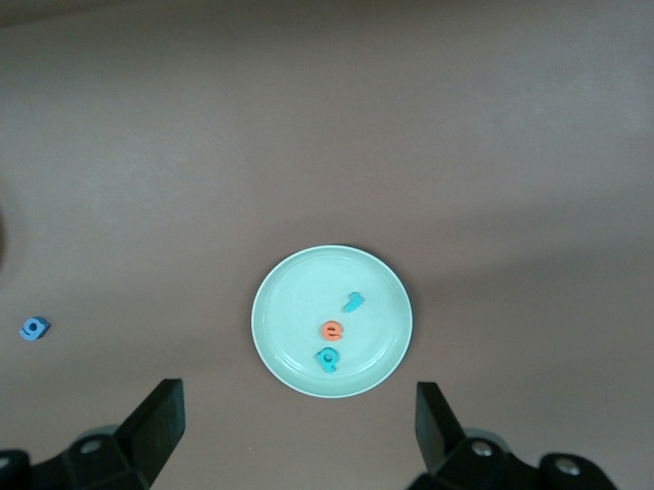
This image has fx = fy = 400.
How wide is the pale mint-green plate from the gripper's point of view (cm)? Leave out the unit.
19.8

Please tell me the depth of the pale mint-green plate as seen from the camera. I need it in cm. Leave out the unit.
50.2

